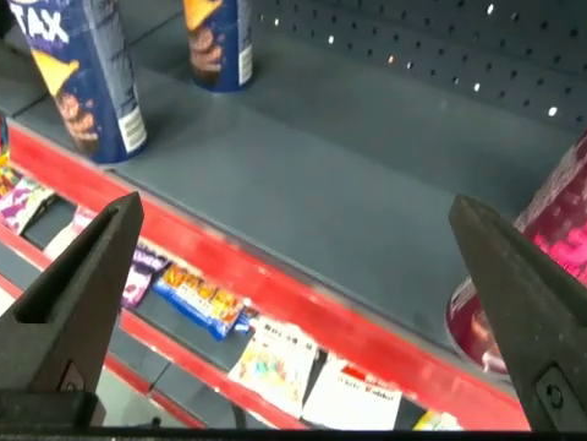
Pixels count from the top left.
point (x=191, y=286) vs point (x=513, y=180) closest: point (x=513, y=180)
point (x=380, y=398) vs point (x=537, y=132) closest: point (x=537, y=132)
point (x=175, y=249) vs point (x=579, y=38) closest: point (x=175, y=249)
